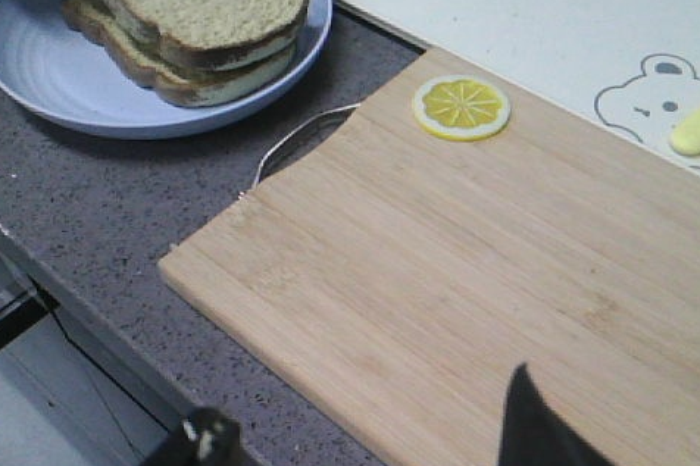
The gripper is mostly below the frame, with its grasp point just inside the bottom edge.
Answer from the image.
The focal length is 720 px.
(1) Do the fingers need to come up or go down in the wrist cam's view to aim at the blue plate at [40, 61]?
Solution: Up
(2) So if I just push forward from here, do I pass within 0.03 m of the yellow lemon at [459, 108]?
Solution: No
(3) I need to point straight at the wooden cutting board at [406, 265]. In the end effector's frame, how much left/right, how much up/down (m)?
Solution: 0.023 m right, 0.062 m down
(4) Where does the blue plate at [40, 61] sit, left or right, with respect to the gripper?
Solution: Left
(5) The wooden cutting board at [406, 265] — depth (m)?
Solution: About 0.367 m
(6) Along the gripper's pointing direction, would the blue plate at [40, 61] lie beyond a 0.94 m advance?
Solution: No
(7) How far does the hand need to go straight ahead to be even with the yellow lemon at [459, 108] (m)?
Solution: About 0.341 m
